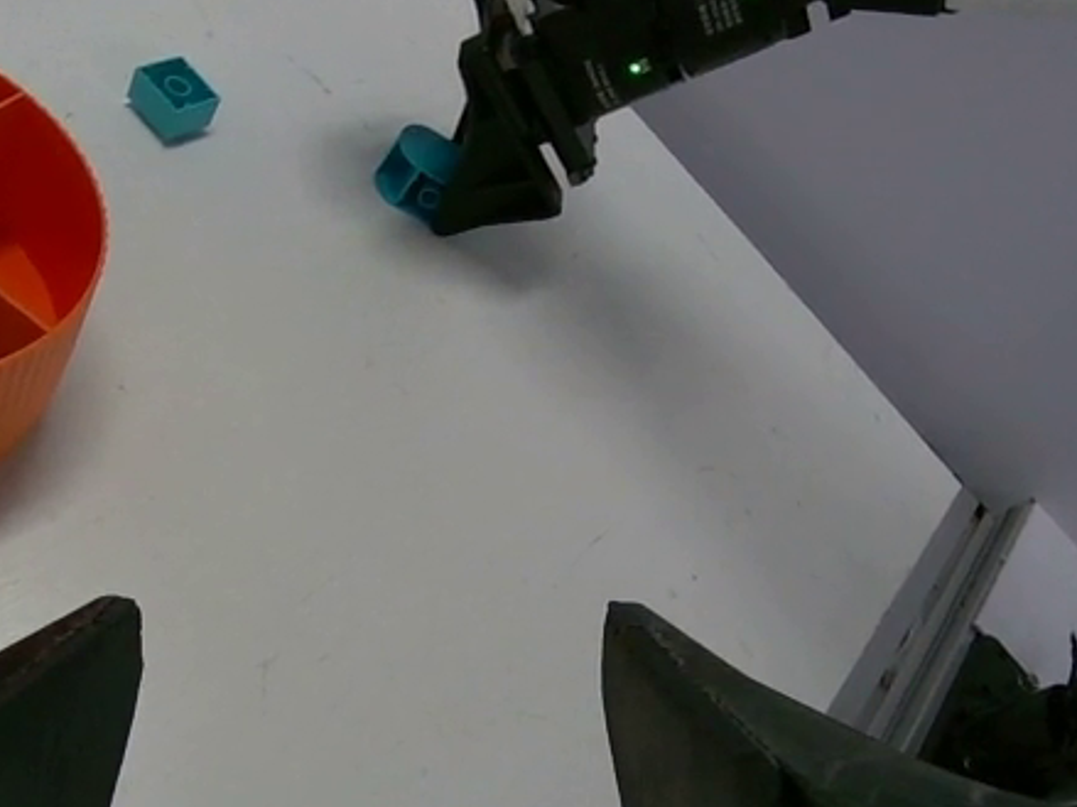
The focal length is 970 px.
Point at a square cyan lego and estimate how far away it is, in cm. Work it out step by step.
Position in the image: (170, 96)
Endpoints: (147, 121), (198, 75)
Size in pixels = √((198 - 147)² + (121 - 75)²) = 69 px
Actual size ≈ 3.7 cm
Depth = focal length × actual size / size in pixels = 970 × 3.7 / 69 = 52.0 cm
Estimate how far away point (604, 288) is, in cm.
62.0
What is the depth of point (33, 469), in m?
0.380
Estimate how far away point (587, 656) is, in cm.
47.1
